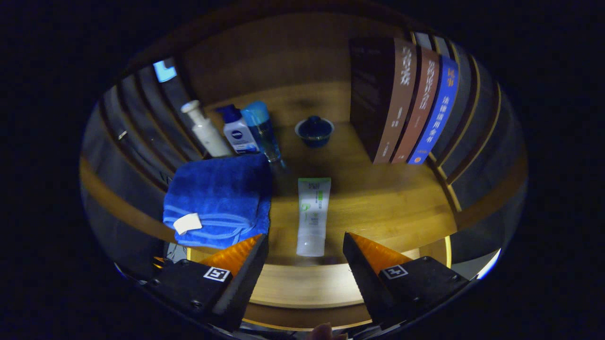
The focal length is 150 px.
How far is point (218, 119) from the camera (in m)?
0.341
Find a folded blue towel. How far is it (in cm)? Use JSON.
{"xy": [217, 200], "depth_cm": 18.8}
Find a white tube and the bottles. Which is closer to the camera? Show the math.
White tube: pixel (312, 216), depth ≈ 22.0 cm
Bottles: pixel (236, 131), depth ≈ 26.2 cm
Compare the depths: 22.0 < 26.2
Closer: white tube
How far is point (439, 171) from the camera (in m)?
0.222
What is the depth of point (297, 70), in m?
0.245
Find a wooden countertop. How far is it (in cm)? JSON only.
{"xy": [378, 203], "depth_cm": 22.6}
